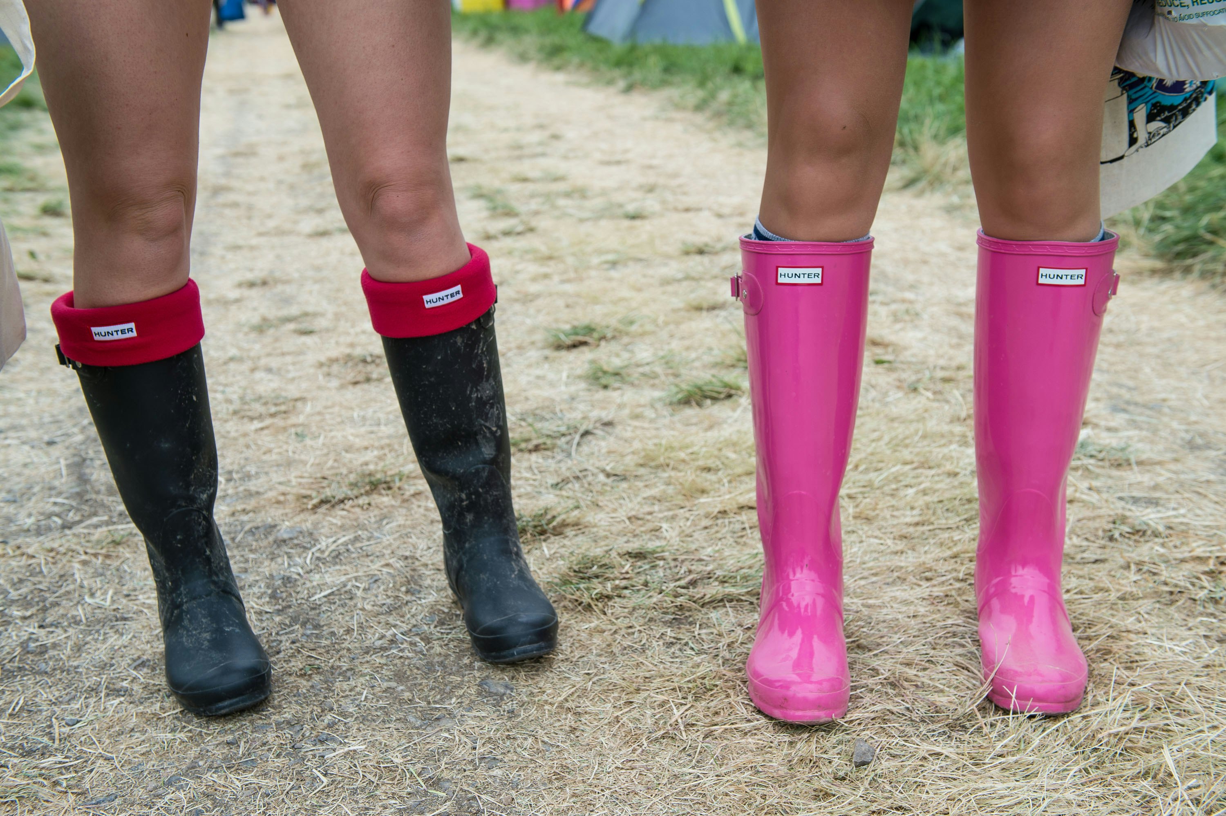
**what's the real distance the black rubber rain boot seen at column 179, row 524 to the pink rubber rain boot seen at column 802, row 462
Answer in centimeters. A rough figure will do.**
About 53 cm, straight-line.

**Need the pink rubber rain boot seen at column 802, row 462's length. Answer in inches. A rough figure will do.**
Probably 16 in.

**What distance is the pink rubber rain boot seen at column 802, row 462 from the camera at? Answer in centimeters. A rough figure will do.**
The pink rubber rain boot seen at column 802, row 462 sits about 118 cm away.

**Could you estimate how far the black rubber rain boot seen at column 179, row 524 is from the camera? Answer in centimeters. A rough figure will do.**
About 120 cm.

